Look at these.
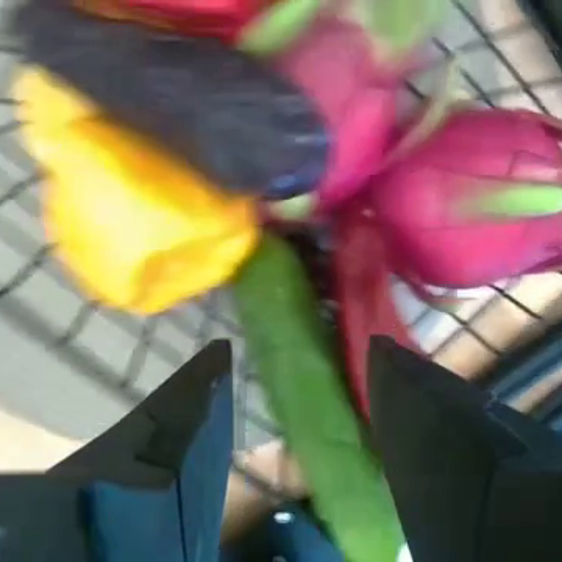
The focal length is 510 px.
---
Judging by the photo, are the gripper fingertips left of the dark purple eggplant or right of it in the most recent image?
Right.
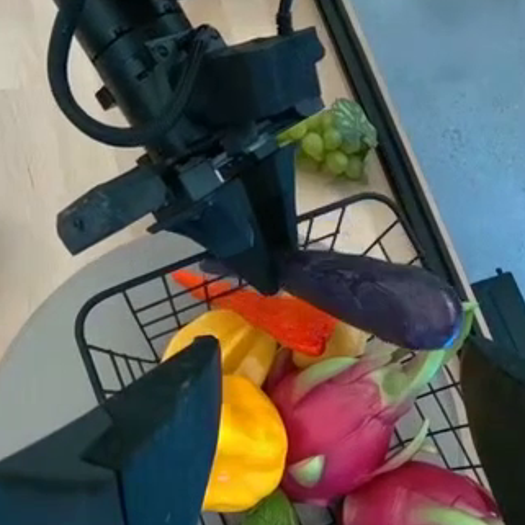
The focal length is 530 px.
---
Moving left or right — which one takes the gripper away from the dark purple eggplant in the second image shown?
Left.
